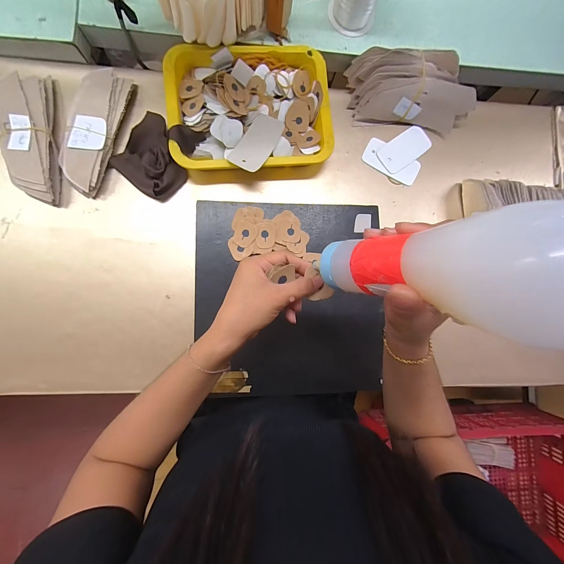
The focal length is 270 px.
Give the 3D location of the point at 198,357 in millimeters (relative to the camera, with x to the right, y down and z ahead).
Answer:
(-83, 75, 265)

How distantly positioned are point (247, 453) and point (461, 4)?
2.558 ft

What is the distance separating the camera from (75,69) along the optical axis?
1.464 feet

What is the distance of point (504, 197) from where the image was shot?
1.469ft

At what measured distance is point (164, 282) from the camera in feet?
1.414

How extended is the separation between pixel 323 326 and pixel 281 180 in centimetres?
25.9

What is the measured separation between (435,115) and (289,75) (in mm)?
262

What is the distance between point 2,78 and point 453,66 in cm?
71.1

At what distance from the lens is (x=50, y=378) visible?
0.397m

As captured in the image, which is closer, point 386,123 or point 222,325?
point 222,325

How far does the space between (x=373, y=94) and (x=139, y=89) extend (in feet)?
1.273

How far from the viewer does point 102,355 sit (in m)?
0.410

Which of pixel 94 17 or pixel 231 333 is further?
pixel 94 17

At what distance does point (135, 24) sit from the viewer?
1.353 ft

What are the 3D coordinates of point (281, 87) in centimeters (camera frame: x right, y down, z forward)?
(-0.1, -32.5, 44.7)

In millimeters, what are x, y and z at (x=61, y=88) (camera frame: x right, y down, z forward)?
(-354, -311, 429)

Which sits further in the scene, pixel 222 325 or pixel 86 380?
pixel 86 380

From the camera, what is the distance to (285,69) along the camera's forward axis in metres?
0.452

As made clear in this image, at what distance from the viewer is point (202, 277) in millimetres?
419

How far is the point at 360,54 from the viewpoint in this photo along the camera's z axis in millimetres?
450

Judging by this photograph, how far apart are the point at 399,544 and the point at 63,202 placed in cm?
57.0

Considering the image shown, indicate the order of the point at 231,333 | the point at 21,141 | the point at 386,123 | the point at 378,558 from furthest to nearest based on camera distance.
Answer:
the point at 386,123
the point at 21,141
the point at 231,333
the point at 378,558

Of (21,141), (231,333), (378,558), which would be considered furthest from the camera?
(21,141)
